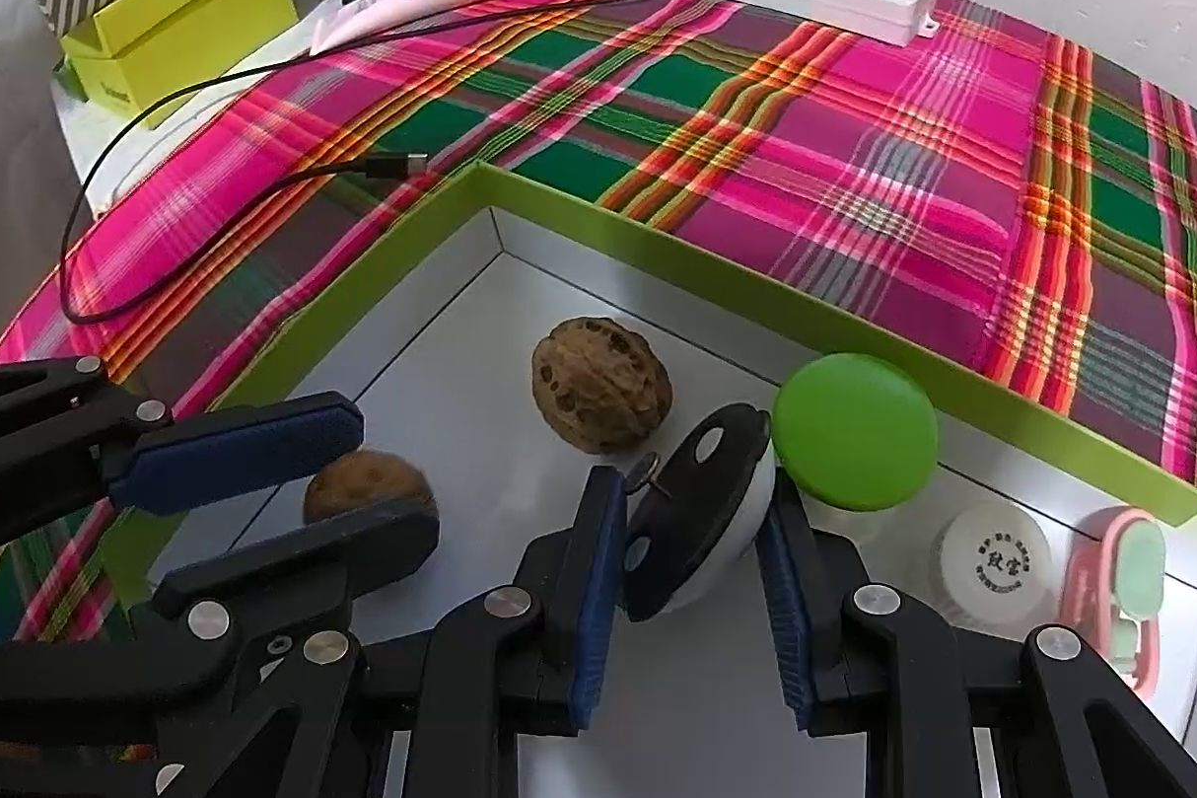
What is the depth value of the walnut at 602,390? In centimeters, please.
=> 12.5 cm.
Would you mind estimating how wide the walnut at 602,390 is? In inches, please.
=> 1.2 in.
